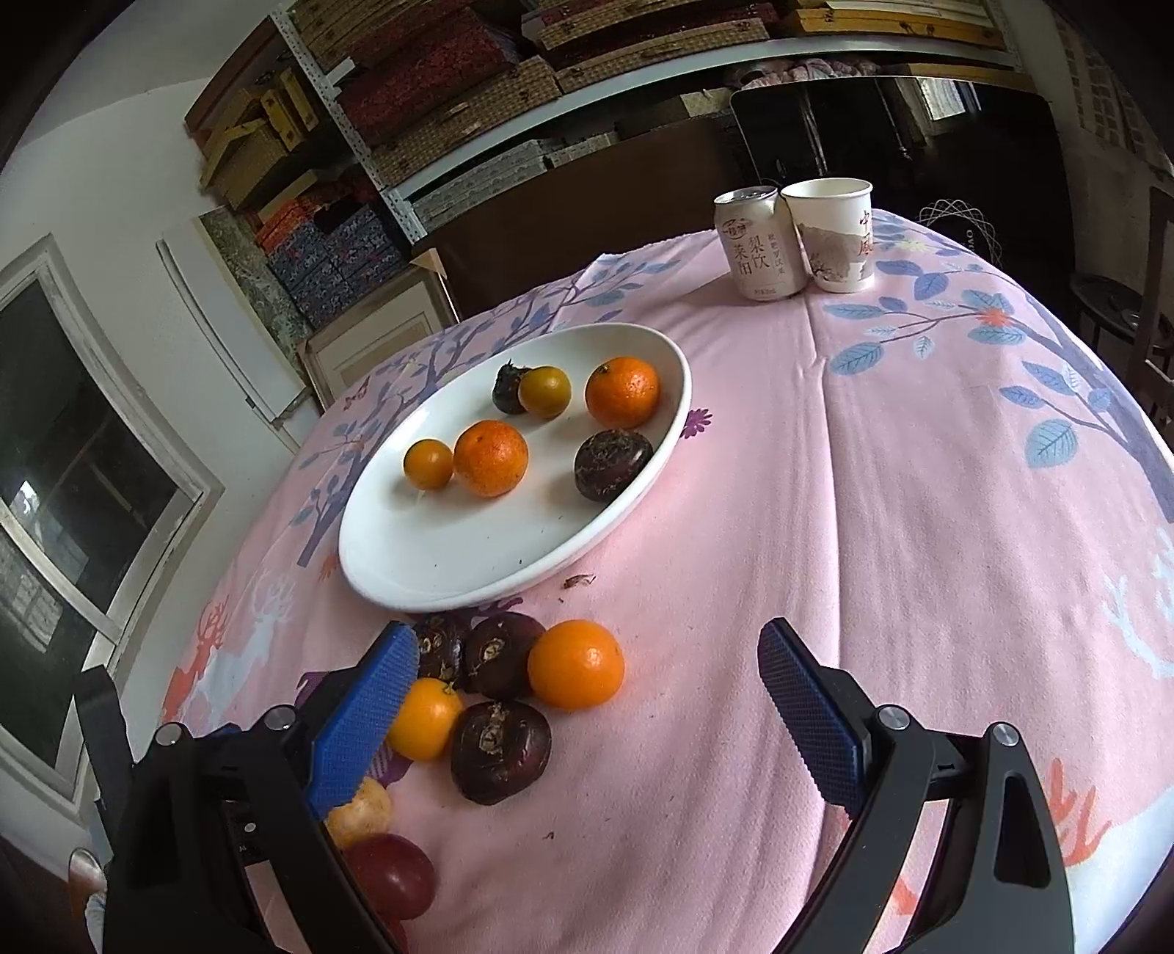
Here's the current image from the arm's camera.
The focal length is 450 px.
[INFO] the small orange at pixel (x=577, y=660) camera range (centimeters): 15.7
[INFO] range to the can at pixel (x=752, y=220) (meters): 0.276
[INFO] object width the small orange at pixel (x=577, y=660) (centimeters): 3.6
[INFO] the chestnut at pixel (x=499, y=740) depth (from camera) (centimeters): 15.7
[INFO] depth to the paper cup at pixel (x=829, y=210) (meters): 0.236
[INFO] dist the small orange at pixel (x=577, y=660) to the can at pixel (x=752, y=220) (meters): 0.319
